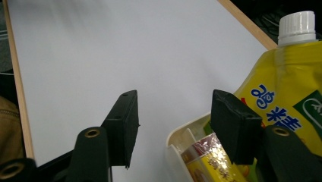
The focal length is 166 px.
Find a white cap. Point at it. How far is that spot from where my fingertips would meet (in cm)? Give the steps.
Where the fingertips would meet: at (173, 100), depth ≈ 11.2 cm
White cap: at (296, 25), depth ≈ 11.2 cm
Ahead = object depth - fingertip depth = 11.2 - 11.2 = 0.0 cm
Right of the fingertips ≈ 8.4 cm
Down from the fingertips ≈ -5.1 cm
Total distance = √(ahead² + right² + down²) = √(0.0² + 8.4² + (-5.1)²) = 9.8 cm
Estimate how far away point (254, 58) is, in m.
0.381
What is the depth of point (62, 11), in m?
0.365
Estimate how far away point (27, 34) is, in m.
0.320
